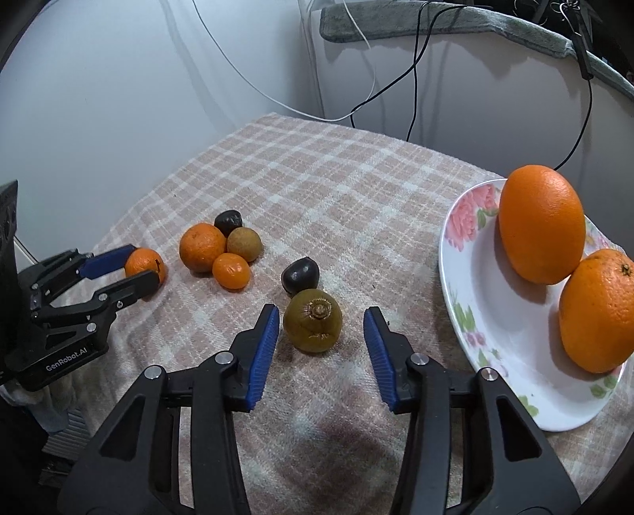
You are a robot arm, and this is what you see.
### Relative to the camera, is pixel (306, 384) nearer than pixel (434, 133)? (yes/no)
Yes.

### How far off is pixel (515, 278) from whoever took this picture? A rough figure will do.
125mm.

### what is distance of pixel (394, 384) to the camera
A rough figure will do.
66mm.

